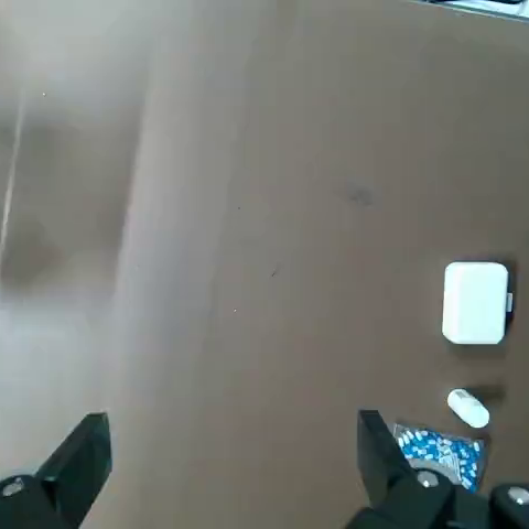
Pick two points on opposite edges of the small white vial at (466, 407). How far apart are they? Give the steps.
Real span ~ 6.2 cm
Edges: (450, 391), (485, 426)
Span in pixels = sqrt((485 - 450)**2 + (426 - 391)**2) = 49 px
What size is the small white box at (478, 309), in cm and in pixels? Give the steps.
Real span ~ 11.2 cm
Edges: (478, 260), (478, 345)
Span in pixels = 345 - 260 = 85 px
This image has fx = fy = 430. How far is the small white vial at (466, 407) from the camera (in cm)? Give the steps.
Distance = focal length * real span / span in pixels = 430 * 6.2 / 49 = 54.4 cm
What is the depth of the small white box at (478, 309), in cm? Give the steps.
Distance = focal length * real span / span in pixels = 430 * 11.2 / 85 = 56.7 cm
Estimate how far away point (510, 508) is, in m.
0.087
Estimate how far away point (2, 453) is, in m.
0.611
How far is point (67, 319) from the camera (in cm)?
59.2
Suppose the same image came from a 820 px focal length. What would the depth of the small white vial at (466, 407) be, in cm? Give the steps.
Distance = focal length * real span / span in pixels = 820 * 6.2 / 49 = 103.8 cm
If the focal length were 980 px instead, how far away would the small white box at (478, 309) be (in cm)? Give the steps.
Distance = focal length * real span / span in pixels = 980 * 11.2 / 85 = 129.1 cm
